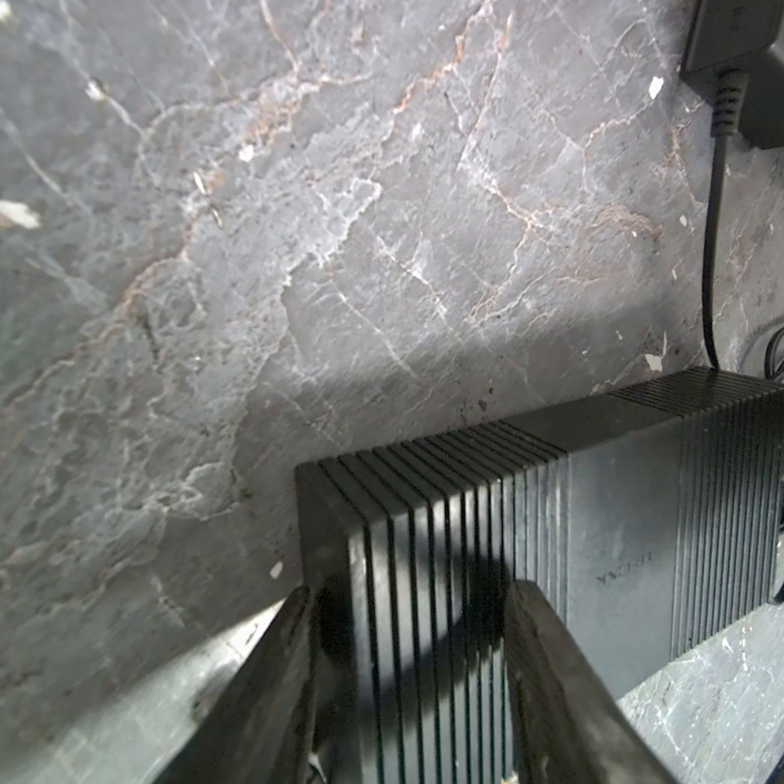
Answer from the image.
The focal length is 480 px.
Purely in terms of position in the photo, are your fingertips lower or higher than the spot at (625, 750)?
higher
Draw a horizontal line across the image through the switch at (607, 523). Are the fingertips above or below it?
below
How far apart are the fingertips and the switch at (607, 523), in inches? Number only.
1.9
